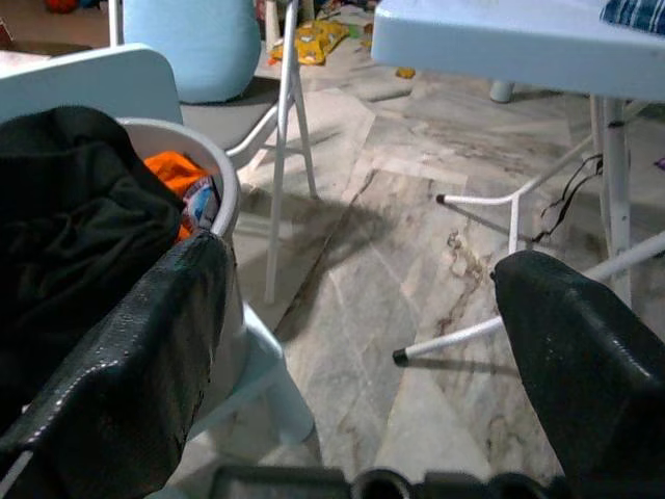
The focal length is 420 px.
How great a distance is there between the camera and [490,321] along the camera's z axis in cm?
85.2

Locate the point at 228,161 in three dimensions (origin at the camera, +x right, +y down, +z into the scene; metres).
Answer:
(-0.112, -0.091, 0.449)

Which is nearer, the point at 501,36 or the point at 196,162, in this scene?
the point at 501,36

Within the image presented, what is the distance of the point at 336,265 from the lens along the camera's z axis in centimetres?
110.2

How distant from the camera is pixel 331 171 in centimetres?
136.1

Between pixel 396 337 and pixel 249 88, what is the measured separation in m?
0.648

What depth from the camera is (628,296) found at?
2.428 ft

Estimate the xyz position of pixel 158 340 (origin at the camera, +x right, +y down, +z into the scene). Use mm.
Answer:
(-26, 14, 63)

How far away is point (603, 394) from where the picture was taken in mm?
66

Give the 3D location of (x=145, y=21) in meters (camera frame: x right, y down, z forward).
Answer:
(-0.378, -0.458, 0.847)

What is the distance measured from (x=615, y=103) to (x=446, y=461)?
65.9 cm

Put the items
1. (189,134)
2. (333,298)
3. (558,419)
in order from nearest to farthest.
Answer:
(558,419), (189,134), (333,298)

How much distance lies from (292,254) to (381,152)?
1.718 ft

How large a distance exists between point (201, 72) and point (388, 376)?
0.744 metres

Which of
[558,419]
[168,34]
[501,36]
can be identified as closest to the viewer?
[558,419]

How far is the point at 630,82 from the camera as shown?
0.322m

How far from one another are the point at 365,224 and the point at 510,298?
1109 mm

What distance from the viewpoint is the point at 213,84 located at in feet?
2.819

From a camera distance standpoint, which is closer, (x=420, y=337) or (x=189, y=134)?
(x=189, y=134)

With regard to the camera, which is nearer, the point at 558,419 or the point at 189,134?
the point at 558,419

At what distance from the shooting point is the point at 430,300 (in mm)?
1029

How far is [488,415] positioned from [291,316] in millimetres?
474

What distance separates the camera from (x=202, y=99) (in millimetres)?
878
